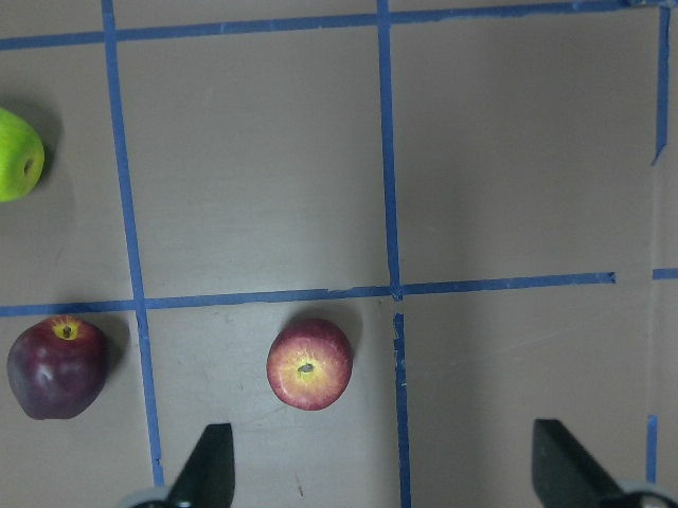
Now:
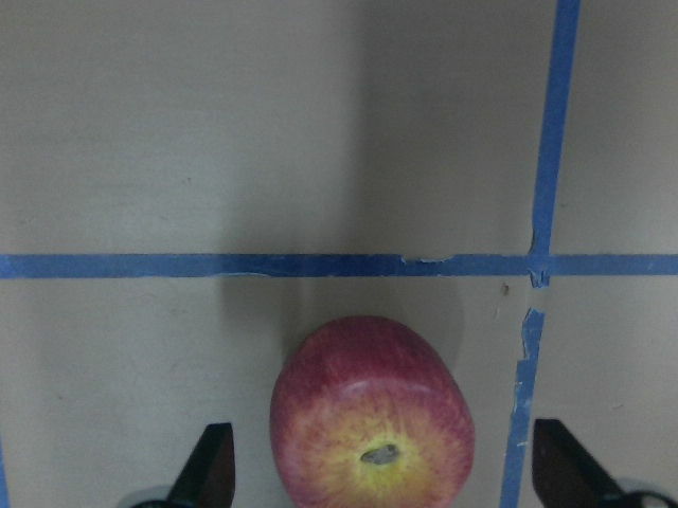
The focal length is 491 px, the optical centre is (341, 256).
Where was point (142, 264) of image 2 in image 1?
[213, 299]
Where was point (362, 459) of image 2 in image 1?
[298, 370]
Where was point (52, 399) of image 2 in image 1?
[175, 363]
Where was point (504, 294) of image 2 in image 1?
[380, 306]
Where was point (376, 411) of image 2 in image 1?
[301, 348]
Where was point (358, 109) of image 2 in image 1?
[300, 226]
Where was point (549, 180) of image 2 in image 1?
[393, 249]
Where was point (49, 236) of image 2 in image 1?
[175, 289]
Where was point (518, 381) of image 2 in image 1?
[395, 350]
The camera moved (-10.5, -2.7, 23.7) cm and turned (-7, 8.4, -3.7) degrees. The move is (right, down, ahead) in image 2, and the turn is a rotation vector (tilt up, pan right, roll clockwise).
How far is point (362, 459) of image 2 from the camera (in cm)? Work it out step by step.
Same point in image 1: (298, 370)
Lens distortion: small
With the camera's turn undone = (298, 370) rotated by (7, -8.4, 3.7) degrees = (220, 305)
Disparity in y = 305 - 459 = -154 px
Pixels from centre = 305 - 256 = 49 px
Depth = (focal length × move down - pixels from centre × move ahead) / disparity = (491 × (-2.7) - 49 × 23.7) / (-154) = (-1325.7 - 1161.3) / (-154) = -2487 / (-154) = 16.1 cm
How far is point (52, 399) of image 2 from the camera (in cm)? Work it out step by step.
Same point in image 1: (175, 363)
Lens distortion: small
With the camera's turn undone = (175, 363) rotated by (7, -8.4, 3.7) degrees = (89, 292)
Disparity in y = 292 - 399 = -107 px
Pixels from centre = 292 - 256 = 36 px
Depth = (focal length × move down - pixels from centre × move ahead) / disparity = (491 × (-2.7) - 36 × 23.7) / (-107) = (-1325.7 - 853.2) / (-107) = -2178.9 / (-107) = 20.4 cm
